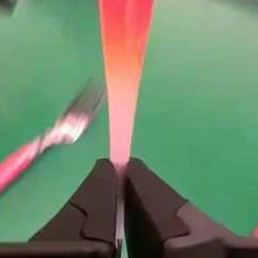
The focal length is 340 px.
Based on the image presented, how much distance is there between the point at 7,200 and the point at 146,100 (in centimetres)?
16.8

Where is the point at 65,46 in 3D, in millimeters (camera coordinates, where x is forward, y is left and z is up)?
(400, 76, 99)

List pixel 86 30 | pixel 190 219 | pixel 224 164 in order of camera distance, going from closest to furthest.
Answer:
pixel 190 219
pixel 224 164
pixel 86 30

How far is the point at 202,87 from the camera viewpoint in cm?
37.1

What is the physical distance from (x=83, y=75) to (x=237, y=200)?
0.642 feet

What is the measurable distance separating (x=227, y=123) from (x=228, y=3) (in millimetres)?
240

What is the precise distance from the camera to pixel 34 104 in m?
0.33

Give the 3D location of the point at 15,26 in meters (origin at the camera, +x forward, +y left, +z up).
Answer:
(0.419, 0.147, 0.132)

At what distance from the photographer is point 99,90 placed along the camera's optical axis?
0.35 metres

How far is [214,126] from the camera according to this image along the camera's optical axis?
13.12 inches

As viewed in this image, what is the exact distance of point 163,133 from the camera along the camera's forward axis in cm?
32.1

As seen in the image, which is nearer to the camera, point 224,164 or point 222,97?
point 224,164

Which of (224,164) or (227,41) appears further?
(227,41)

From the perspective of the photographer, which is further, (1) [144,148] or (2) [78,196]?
(1) [144,148]

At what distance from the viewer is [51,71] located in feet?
1.20

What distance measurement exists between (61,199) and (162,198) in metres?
0.20

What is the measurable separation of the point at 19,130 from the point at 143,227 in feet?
0.82

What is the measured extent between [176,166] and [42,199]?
11.4cm

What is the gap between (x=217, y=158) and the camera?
1.009ft

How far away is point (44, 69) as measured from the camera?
36.8 cm

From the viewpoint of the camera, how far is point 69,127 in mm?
309

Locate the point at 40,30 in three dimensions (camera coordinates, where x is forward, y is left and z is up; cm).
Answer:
(41.8, 11.2, 12.4)

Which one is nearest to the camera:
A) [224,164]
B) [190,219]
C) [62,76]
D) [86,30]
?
[190,219]
